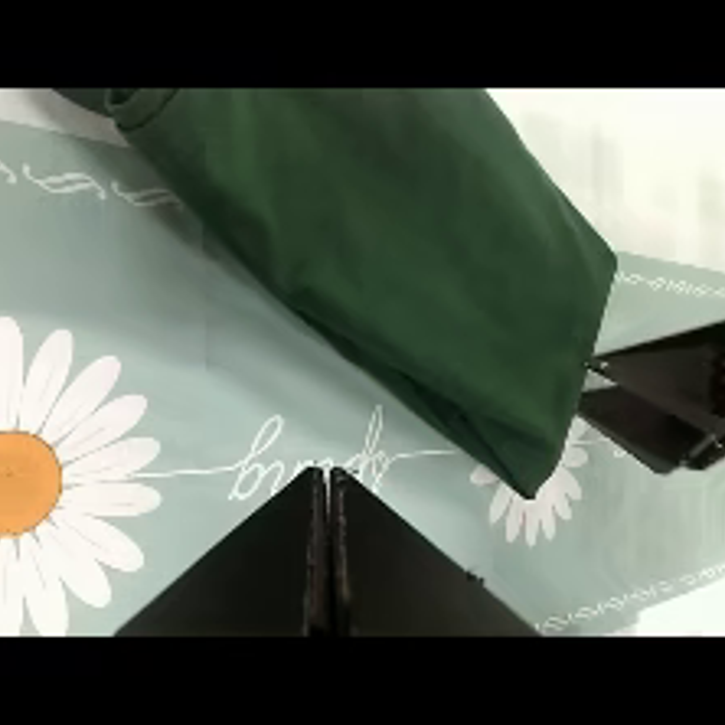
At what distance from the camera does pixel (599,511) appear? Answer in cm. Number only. 52.1
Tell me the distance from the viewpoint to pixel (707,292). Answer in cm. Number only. 64.3
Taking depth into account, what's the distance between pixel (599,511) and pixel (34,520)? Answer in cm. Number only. 36.9
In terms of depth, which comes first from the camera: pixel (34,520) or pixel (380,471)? pixel (34,520)
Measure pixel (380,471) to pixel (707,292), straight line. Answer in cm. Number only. 38.4
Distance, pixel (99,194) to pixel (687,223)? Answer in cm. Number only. 48.5
